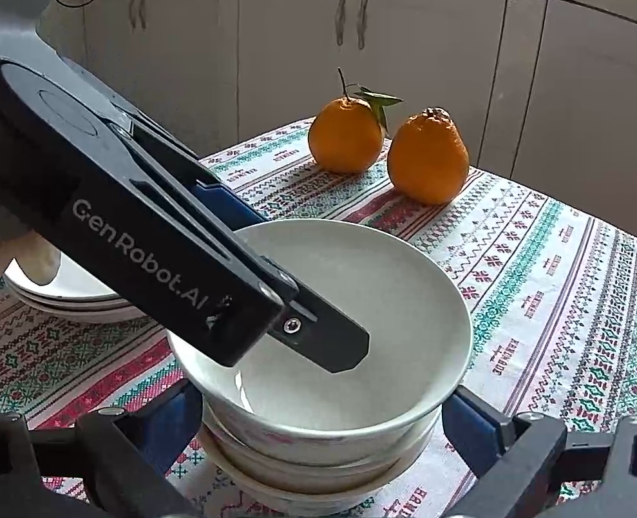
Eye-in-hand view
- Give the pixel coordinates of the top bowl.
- (399,324)
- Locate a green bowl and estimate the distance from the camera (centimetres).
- Green bowl not found
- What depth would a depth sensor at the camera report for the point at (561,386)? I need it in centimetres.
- Approximately 28.1 cm
